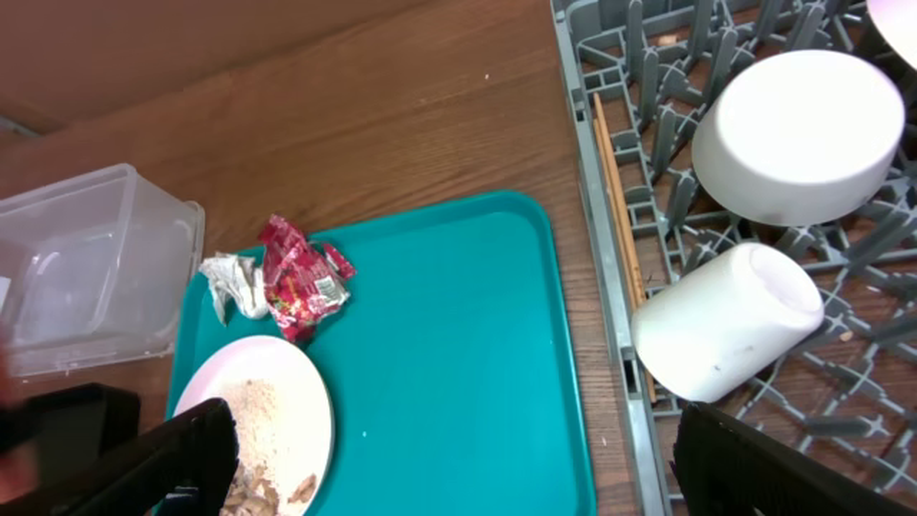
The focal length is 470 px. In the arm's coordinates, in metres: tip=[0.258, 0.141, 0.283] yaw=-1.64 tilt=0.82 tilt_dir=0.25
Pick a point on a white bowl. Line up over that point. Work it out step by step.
White bowl: at (260, 357)
Going straight down, the gripper lands at: (574, 424)
Gap right in the picture ≈ -0.298 m
Gap up in the picture ≈ 0.058 m
Picture right, in the arm's axes = (cos(yaw), sin(yaw)) = (cos(-1.64), sin(-1.64)) = (-0.069, -0.998)
Picture up, in the arm's axes = (-sin(yaw), cos(yaw)) = (0.998, -0.069)
Move = gap right × picture right + gap up × picture up = -0.298 × (-0.069, -0.998) + 0.058 × (0.998, -0.069) = (0.078, 0.293) m
Goal = tip + move = (0.258, 0.141) + (0.078, 0.293) = (0.336, 0.434) m
Distance to move = √(0.078² + 0.293²) = 0.303 m
Lined up already (within 0.02 m)? 0.303 ≥ 0.02, so no
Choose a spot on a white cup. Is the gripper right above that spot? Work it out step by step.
White cup: at (724, 321)
Going straight down, the gripper lands at: (574, 424)
Gap right in the picture ≈ 0.092 m
Gap up in the picture ≈ 0.052 m
Picture right, in the arm's axes = (cos(yaw), sin(yaw)) = (cos(-1.64), sin(-1.64)) = (-0.069, -0.998)
Picture up, in the arm's axes = (-sin(yaw), cos(yaw)) = (0.998, -0.069)
Move = gap right × picture right + gap up × picture up = 0.092 × (-0.069, -0.998) + 0.052 × (0.998, -0.069) = (0.046, -0.095) m
Goal = tip + move = (0.258, 0.141) + (0.046, -0.095) = (0.304, 0.046) m
Distance to move = √(0.046² + (-0.095)²) = 0.106 m
Lined up (within 0.02 m)? 0.106 ≥ 0.02, so no
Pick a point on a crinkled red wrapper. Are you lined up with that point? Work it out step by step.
Crinkled red wrapper: at (307, 273)
Going straight down, the gripper lands at: (574, 424)
Gap right in the picture ≈ -0.252 m
Gap up in the picture ≈ 0.141 m
Picture right, in the arm's axes = (cos(yaw), sin(yaw)) = (cos(-1.64), sin(-1.64)) = (-0.069, -0.998)
Picture up, in the arm's axes = (-sin(yaw), cos(yaw)) = (0.998, -0.069)
Move = gap right × picture right + gap up × picture up = -0.252 × (-0.069, -0.998) + 0.141 × (0.998, -0.069) = (0.158, 0.242) m
Goal = tip + move = (0.258, 0.141) + (0.158, 0.242) = (0.416, 0.383) m
Distance to move = √(0.158² + 0.242²) = 0.289 m
Lined up (within 0.02 m)? 0.289 ≥ 0.02, so no
